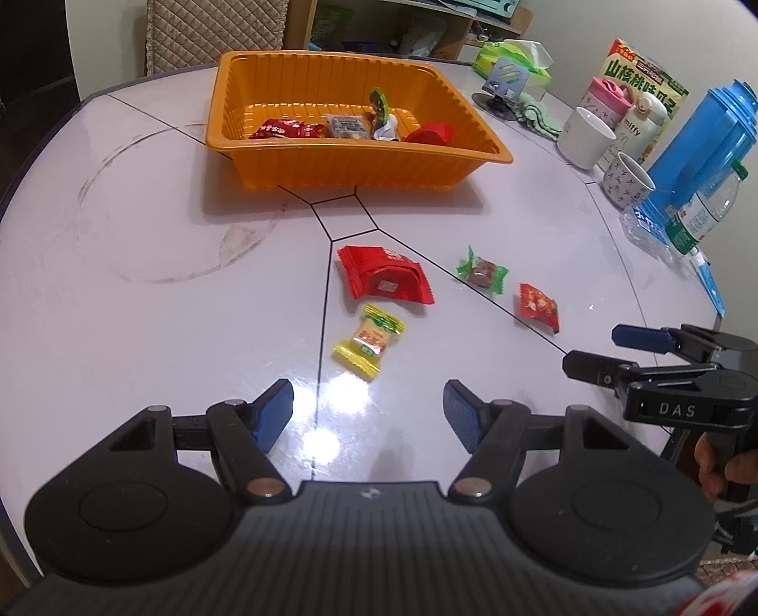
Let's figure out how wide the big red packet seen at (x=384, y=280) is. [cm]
3.5 cm.
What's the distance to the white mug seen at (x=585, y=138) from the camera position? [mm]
445 mm.
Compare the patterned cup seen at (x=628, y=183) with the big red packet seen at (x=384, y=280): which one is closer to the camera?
The big red packet.
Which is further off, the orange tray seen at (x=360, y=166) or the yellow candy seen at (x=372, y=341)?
The orange tray.
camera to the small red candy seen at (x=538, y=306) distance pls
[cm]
27.9 cm.
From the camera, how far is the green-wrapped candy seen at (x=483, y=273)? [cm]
28.5 cm.
